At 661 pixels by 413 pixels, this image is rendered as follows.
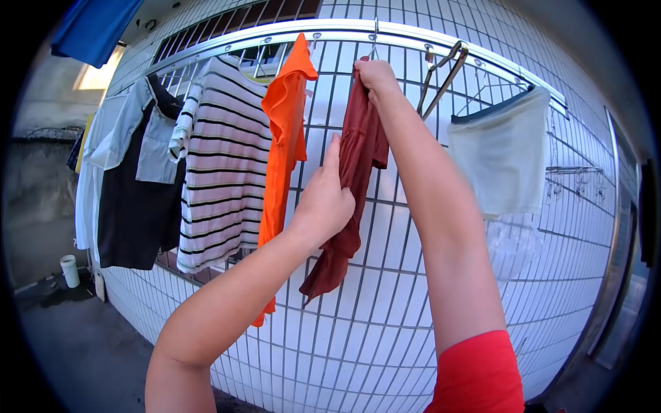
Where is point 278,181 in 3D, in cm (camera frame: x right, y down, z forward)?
(-7.5, -4.5, 29.8)

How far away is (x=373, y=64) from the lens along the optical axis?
0.264m

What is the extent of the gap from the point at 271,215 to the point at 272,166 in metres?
0.069

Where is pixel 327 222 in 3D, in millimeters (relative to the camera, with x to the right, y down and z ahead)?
(-3, 11, 235)

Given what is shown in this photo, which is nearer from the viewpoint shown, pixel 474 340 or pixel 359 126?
pixel 474 340

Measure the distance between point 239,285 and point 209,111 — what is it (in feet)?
1.215

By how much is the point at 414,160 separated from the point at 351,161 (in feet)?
0.300

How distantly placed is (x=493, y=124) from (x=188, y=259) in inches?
28.22

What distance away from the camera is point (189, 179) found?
338 mm

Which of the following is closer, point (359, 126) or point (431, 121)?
point (359, 126)

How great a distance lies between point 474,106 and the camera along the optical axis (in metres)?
0.650

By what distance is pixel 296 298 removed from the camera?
836 millimetres

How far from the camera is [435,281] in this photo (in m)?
0.203

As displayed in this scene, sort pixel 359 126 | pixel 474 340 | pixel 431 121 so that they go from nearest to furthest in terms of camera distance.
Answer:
1. pixel 474 340
2. pixel 359 126
3. pixel 431 121

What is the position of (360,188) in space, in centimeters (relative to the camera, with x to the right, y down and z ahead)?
(7.6, -6.2, 54.1)

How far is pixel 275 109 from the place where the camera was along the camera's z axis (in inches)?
9.61

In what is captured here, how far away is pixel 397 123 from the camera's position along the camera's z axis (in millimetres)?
246

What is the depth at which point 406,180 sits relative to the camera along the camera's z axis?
24.6 centimetres

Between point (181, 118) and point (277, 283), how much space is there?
32.3 centimetres

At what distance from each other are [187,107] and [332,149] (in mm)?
277

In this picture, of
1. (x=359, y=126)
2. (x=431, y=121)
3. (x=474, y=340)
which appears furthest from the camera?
(x=431, y=121)

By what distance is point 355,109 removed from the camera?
0.283 metres
